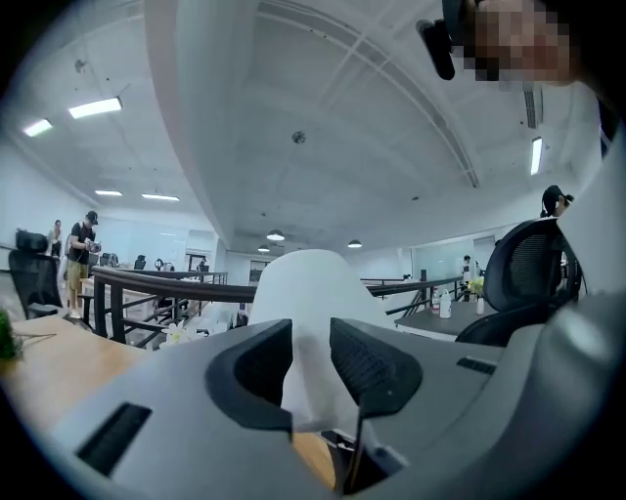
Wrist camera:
the spot at <217, 239> distance to camera: 15.7 feet
the spot at <196, 245> z distance from camera: 15.7 feet
the spot at <400, 208> camera distance: 15.9 feet
closest to lens, the spot at <282, 128> or the spot at <365, 185>: the spot at <282, 128>
distance camera to the spot at <368, 183>: 12.3 feet
estimated depth of the spot at <202, 184>: 5.6 feet
